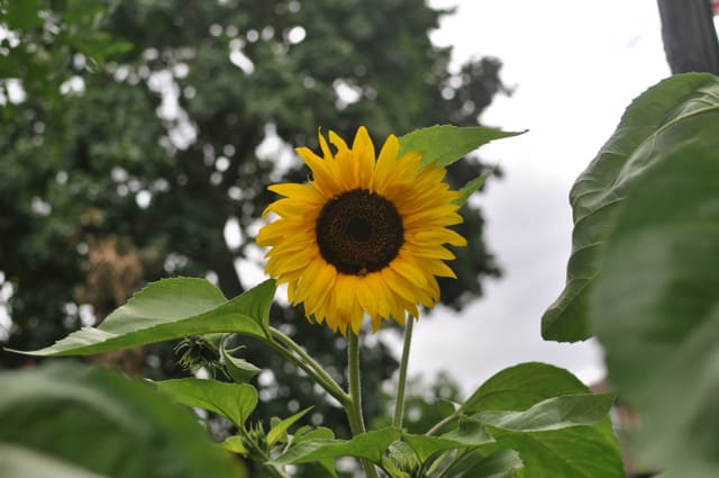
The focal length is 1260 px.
| d_depth(pixel (357, 265), the green leaf @ (171, 318)) (cm) | 23.2 |
| pixel (693, 192) vs the sunflower stem @ (403, 372) nearer | pixel (693, 192) |
| the dark brown flower center depth (cm) | 103.7 |
| sensor-to-pixel (48, 402) distance (cm) | 47.7 |
| lens-to-pixel (62, 409) distance (cm) | 48.0 |
| distance between the dark brown flower center @ (358, 232) and the sunflower stem @ (403, 372) (cm) | 16.6 |
| dist the green leaf @ (171, 318) to pixel (62, 409) (cm) | 33.2 |
| pixel (357, 265) → pixel (48, 402) length (cm) | 58.0 |
